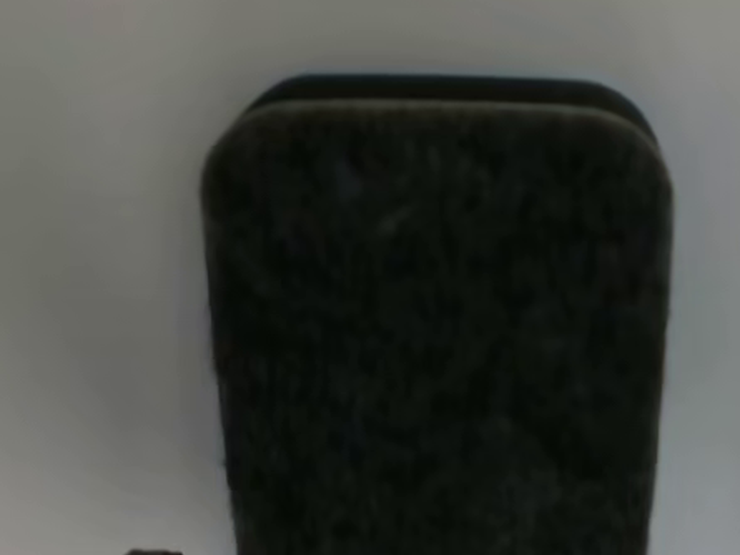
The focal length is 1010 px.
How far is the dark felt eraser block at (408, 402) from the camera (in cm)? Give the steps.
True size ≈ 4.7 cm
Edges: (220, 402), (659, 402)
Apparent size = 659 − 220 = 439 px
Depth = focal length × true size ÷ apparent size = 1010 × 4.7 ÷ 439 = 10.8 cm
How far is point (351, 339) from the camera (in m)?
0.104
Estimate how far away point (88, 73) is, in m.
0.105
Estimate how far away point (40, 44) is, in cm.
10.3
